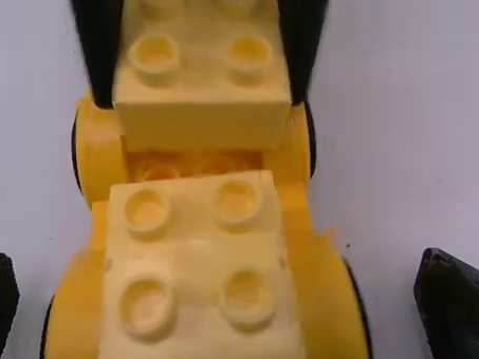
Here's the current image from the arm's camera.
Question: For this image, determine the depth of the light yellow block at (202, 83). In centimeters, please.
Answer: That's 7.8 cm.

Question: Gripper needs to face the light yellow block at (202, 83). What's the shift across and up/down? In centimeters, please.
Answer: Move 0.2 cm to the left and 4.5 cm up to align with the light yellow block at (202, 83).

